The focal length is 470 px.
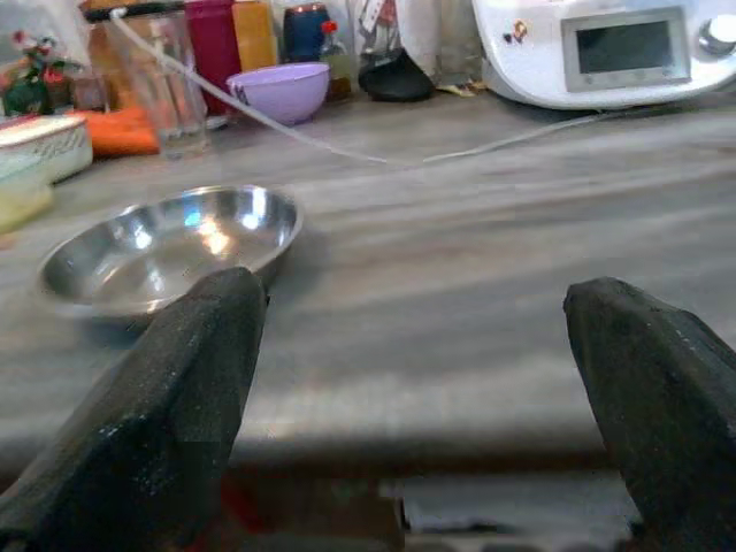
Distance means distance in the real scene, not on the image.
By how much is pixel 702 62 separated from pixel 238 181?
1.528ft

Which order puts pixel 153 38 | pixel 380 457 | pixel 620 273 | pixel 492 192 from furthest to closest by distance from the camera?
pixel 153 38 → pixel 492 192 → pixel 620 273 → pixel 380 457

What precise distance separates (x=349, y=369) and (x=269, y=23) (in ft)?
2.08

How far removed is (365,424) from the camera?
176mm

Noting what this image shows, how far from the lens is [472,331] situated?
214 mm

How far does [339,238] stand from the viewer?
30.9cm

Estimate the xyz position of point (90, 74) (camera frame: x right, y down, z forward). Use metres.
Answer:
(-0.415, -0.291, 0.691)

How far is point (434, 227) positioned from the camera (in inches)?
12.16

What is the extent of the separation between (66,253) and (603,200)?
0.34 meters

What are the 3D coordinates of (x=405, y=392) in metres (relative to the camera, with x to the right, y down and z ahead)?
(0.015, 0.050, 0.187)

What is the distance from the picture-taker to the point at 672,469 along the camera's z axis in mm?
67

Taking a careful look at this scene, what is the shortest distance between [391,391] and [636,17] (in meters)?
0.49

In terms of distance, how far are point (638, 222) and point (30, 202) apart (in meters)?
0.49

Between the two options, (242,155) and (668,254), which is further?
(242,155)

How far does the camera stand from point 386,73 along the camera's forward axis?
0.66 meters

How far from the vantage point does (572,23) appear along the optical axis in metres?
0.48

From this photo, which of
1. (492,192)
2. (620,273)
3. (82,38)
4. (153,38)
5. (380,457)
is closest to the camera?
(380,457)

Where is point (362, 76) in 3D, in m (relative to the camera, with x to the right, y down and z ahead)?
(-0.007, -0.281, 0.677)

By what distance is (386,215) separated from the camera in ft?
1.09

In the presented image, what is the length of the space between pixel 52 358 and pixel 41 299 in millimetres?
30

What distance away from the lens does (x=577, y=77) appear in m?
0.47

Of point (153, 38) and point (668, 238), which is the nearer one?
point (668, 238)

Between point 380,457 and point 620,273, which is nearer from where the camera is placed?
point 380,457
